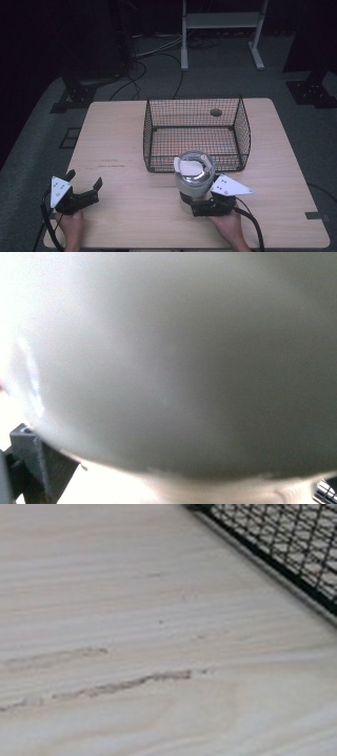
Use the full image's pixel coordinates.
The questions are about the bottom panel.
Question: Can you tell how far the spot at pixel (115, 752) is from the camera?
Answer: 0.206 meters

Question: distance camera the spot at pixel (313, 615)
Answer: 0.307 meters

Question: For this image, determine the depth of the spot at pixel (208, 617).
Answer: 0.291 meters

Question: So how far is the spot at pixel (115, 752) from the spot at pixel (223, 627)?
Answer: 0.103 meters

